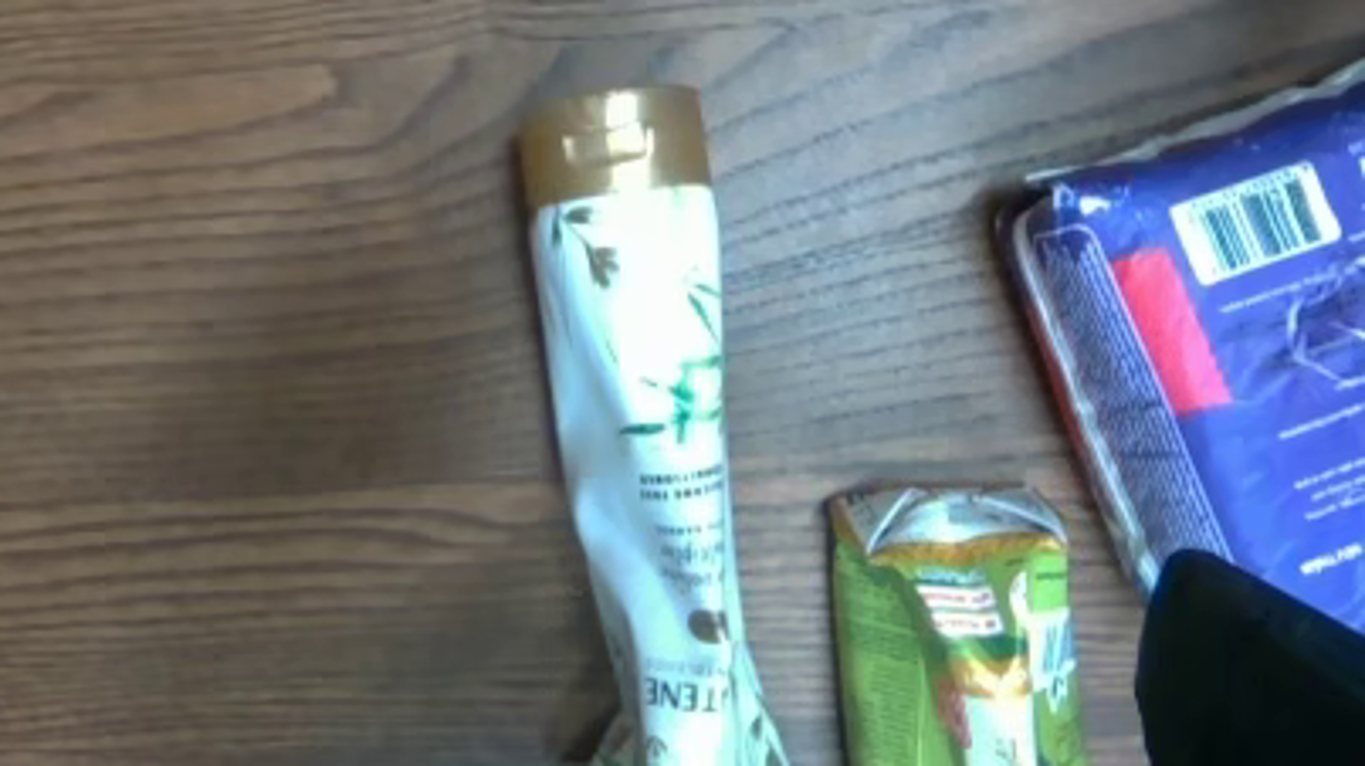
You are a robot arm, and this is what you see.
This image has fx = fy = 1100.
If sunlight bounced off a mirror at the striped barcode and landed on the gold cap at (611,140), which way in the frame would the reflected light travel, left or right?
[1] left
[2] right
[1] left
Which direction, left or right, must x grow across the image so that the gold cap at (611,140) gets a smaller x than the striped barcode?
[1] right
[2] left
[1] right
